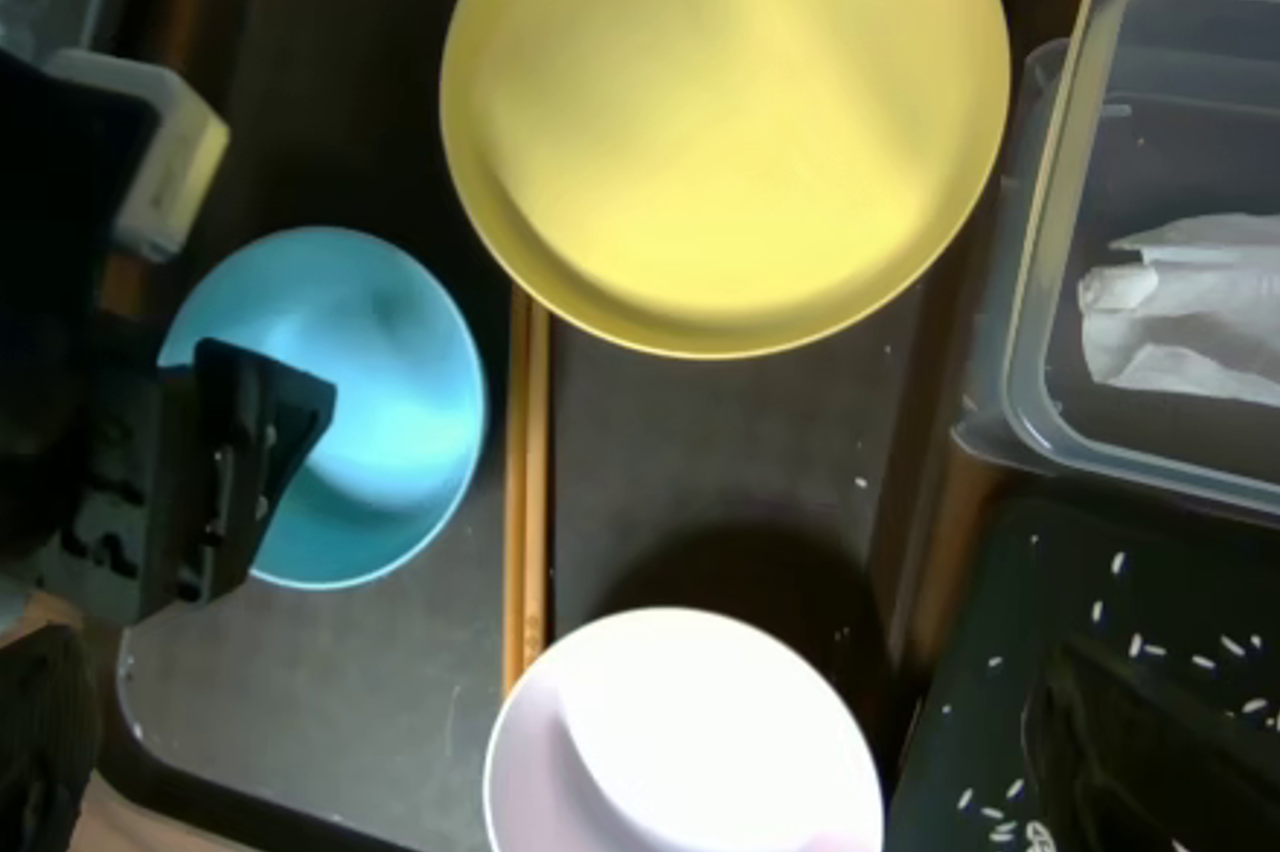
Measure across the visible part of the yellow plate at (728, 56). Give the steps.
Real size ~ 18.7 cm
Opposite edges: (443, 103), (1005, 103)
Size in the image = 1005 - 443 = 562 px
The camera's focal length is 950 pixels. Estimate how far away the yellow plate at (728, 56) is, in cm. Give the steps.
Depth = focal length * real size / size in the image = 950 * 18.7 / 562 = 31.6 cm
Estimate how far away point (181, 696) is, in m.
0.372
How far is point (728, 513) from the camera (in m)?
0.328
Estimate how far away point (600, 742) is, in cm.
32.5
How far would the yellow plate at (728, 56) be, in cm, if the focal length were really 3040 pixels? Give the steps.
Depth = focal length * real size / size in the image = 3040 * 18.7 / 562 = 101.2 cm
